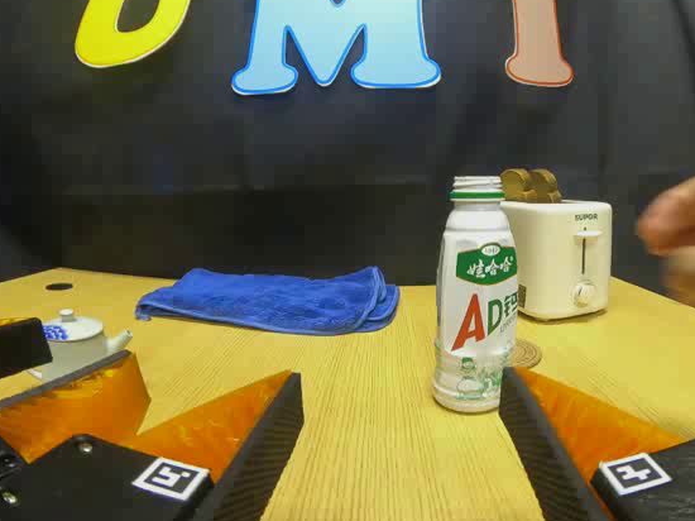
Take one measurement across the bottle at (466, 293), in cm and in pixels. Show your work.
Physical span ≈ 5.7 cm
Edges: (435, 292), (518, 295)
Span in pixels = √((518 - 435)² + (295 - 292)²) = 83 px
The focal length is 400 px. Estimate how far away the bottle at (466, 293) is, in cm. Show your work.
Distance = focal length · physical span / span in pixels = 400 · 5.7 / 83 = 27.5 cm
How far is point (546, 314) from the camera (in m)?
0.449
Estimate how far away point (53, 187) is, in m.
0.587
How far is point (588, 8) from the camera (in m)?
0.656
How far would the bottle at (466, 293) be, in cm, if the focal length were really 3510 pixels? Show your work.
Distance = focal length · physical span / span in pixels = 3510 · 5.7 / 83 = 241.0 cm
